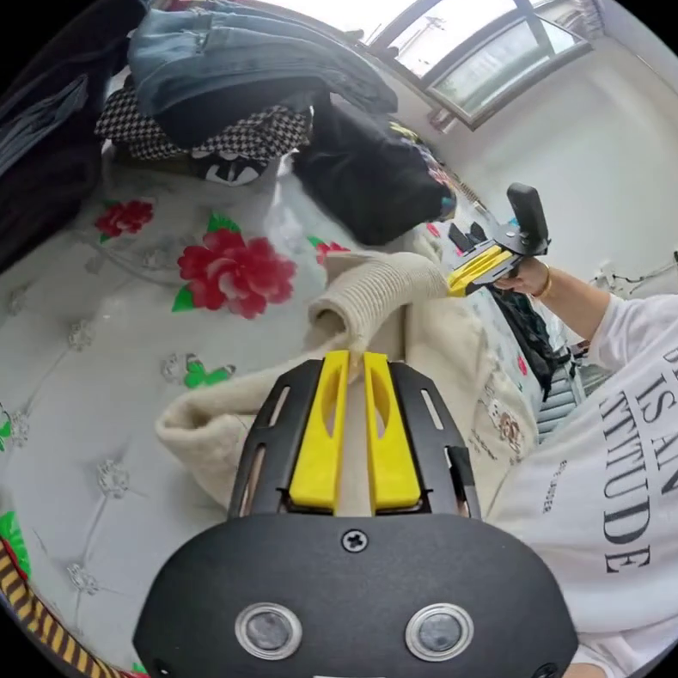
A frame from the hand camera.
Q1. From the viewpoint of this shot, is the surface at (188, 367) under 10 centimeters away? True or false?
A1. False.

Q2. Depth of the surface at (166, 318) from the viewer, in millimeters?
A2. 226 millimeters.

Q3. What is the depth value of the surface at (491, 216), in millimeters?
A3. 1717 millimeters.

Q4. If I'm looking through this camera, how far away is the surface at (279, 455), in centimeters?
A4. 7.0 centimeters.

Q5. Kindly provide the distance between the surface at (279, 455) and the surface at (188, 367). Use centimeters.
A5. 20.2 centimeters.

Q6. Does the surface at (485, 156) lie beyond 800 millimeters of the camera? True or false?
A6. True.

